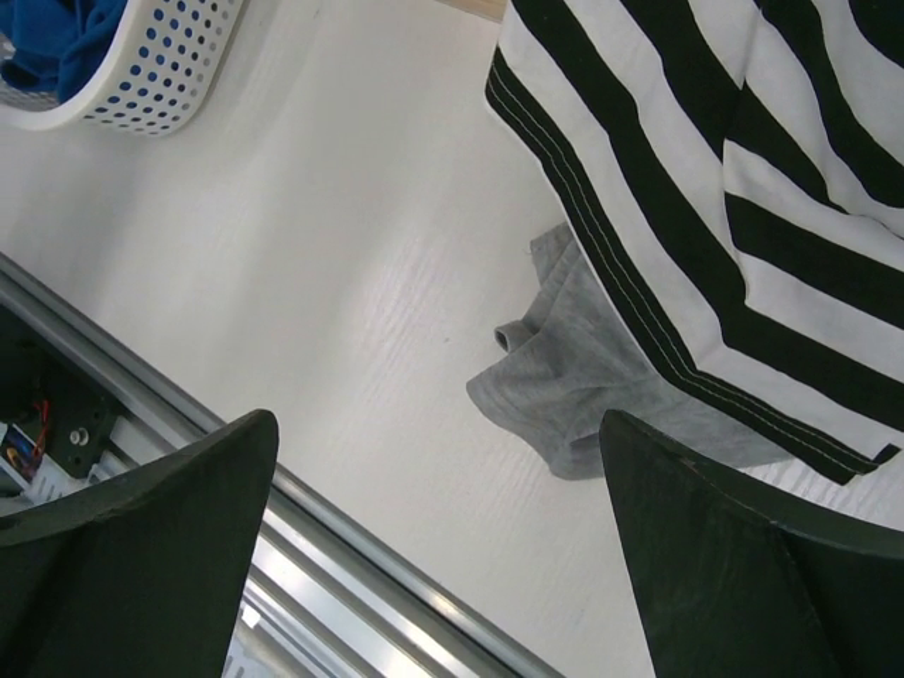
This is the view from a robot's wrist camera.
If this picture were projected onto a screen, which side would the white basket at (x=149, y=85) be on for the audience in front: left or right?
left
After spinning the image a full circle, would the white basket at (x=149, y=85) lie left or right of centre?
left
